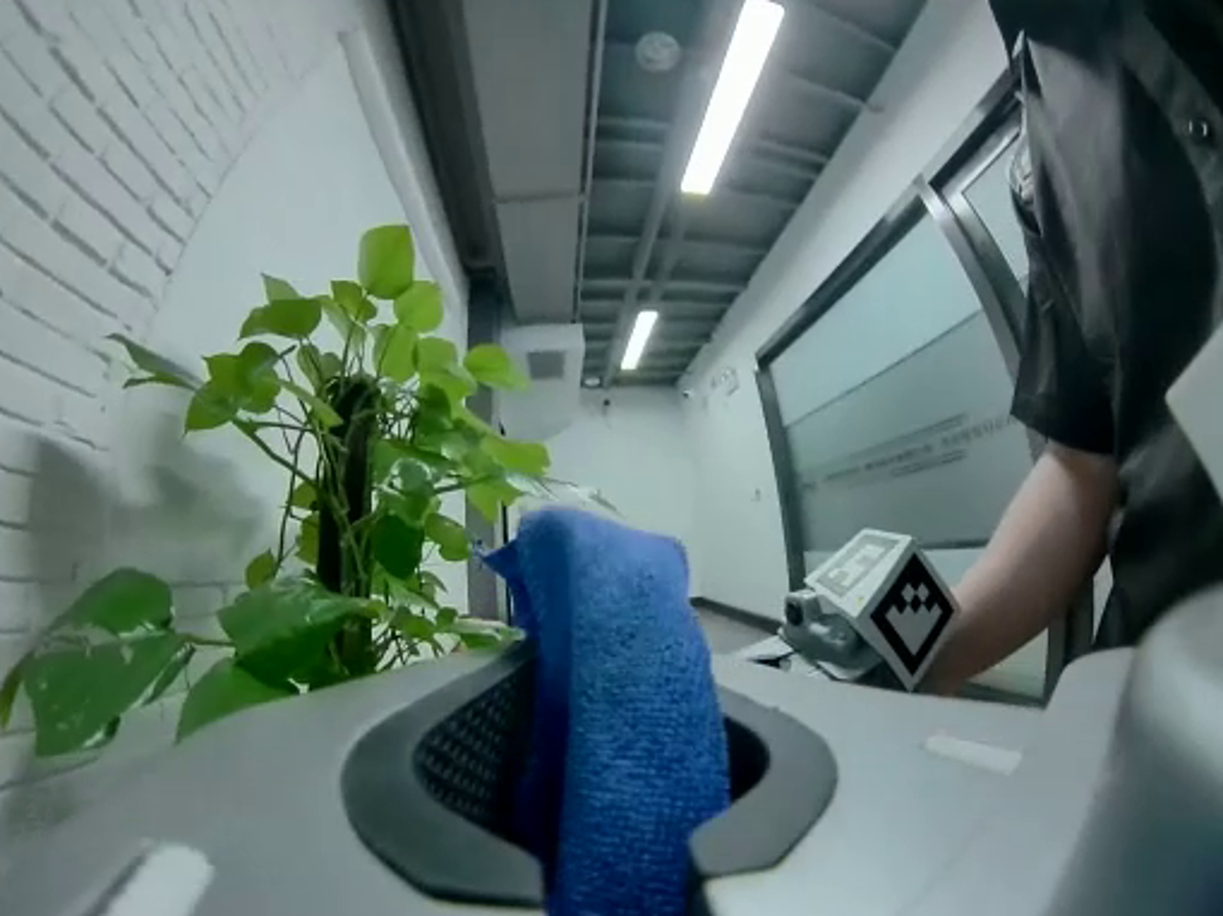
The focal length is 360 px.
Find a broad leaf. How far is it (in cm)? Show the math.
Pixel: (490, 363)
Edge pixels: (469, 351), (524, 388)
Size in the image = √((524 - 469)² + (388 - 351)²) = 66 px
True size ≈ 13.8 cm
Distance from the camera = focal length × true size / size in the image = 360 × 13.8 / 66 = 75.3 cm
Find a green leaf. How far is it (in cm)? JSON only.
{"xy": [389, 243], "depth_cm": 46.5}
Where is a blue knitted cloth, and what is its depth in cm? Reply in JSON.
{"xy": [629, 742], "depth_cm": 6.1}
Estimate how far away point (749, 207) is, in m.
2.33
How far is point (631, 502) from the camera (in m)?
4.61
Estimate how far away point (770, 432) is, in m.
3.03
